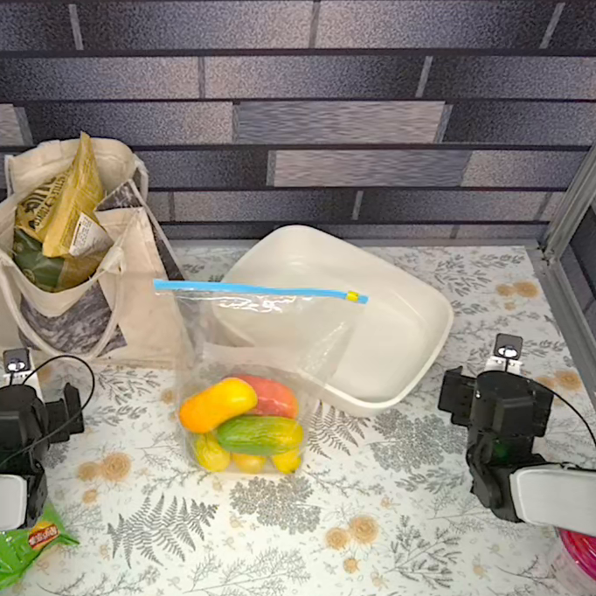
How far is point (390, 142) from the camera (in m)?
1.109
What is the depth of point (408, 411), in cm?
100.4
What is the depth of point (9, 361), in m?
0.832
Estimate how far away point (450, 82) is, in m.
1.023
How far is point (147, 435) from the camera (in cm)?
98.4
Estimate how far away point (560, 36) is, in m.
0.961
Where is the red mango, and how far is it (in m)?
(273, 397), 0.903 m
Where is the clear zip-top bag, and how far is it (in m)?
(243, 366), 1.067 m
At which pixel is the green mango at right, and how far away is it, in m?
(261, 435), 0.873 m
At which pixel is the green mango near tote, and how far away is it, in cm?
(212, 453), 90.8 cm
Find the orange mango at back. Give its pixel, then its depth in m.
(231, 397), 0.873 m
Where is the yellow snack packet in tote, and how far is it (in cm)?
(63, 210), 92.5 cm
